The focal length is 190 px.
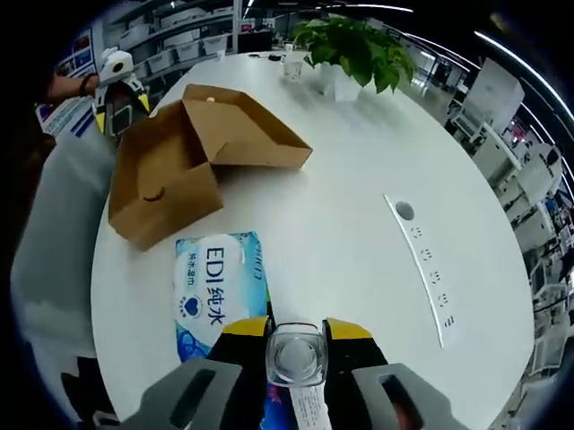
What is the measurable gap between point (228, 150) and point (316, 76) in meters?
0.742

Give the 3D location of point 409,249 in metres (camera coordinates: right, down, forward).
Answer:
(0.181, 0.030, 0.266)

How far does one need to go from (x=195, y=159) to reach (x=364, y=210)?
322 millimetres

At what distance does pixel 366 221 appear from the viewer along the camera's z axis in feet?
0.921

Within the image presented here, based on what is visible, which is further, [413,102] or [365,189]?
[413,102]

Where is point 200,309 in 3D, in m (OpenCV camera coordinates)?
(-0.084, 0.068, 0.140)

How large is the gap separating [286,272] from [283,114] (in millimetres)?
388

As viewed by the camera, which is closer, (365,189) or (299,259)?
(299,259)

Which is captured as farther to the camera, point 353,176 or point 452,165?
point 452,165

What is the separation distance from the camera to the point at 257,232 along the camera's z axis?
25.5 cm

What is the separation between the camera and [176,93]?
0.500m

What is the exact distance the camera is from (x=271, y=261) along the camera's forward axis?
0.238m

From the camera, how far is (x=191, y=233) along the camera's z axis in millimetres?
244

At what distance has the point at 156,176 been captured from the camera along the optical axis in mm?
286

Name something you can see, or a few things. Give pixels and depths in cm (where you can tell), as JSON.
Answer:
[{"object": "potted green plant", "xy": [354, 49]}, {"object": "small round grey disc", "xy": [405, 211], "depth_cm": 30.1}]

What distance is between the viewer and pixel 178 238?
0.778 ft

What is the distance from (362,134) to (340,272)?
0.347 meters

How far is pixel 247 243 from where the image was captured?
0.628 ft
